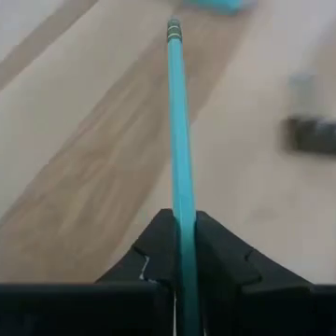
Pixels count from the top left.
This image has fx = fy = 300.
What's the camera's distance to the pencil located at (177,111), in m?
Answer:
0.128 m
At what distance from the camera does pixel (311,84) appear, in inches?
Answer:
7.4 in
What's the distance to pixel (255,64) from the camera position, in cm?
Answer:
18.6 cm
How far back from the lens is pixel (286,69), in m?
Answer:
0.188 m
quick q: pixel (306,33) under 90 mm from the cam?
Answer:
No
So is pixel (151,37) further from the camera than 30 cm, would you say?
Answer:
No
